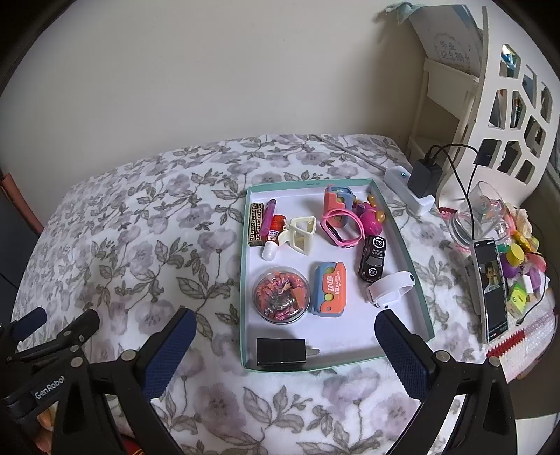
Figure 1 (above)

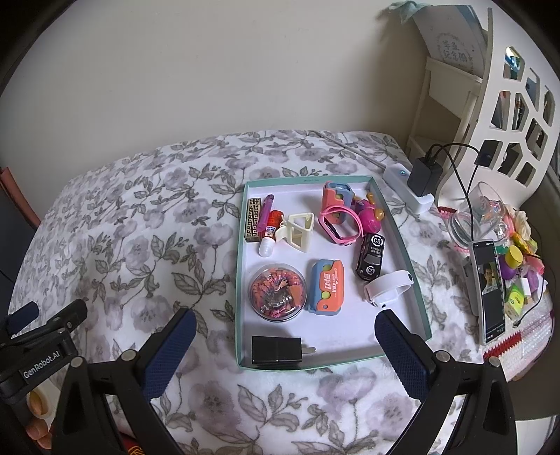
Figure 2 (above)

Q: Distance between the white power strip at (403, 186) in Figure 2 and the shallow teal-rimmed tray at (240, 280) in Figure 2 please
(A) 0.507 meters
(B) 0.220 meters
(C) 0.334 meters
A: (C) 0.334 meters
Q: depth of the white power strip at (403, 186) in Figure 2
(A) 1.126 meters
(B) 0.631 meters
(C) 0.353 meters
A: (C) 0.353 meters
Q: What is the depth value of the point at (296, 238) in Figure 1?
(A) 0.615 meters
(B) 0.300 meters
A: (B) 0.300 meters
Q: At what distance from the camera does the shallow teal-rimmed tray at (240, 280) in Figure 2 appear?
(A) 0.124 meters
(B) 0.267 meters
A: (B) 0.267 meters
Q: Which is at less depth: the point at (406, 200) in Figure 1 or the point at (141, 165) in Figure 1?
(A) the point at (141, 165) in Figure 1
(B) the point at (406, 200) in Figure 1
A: (B) the point at (406, 200) in Figure 1
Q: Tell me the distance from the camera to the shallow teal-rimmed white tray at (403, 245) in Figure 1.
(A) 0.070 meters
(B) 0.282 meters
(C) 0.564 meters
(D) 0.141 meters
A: (B) 0.282 meters
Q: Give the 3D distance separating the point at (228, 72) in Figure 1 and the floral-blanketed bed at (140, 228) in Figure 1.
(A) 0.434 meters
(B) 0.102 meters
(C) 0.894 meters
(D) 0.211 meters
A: (A) 0.434 meters
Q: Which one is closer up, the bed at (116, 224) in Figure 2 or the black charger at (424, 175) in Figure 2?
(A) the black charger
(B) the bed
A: (A) the black charger
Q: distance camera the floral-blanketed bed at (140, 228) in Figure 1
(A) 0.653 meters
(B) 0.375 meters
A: (B) 0.375 meters
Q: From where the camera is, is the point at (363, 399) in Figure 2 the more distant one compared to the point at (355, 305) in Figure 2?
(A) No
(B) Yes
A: (A) No
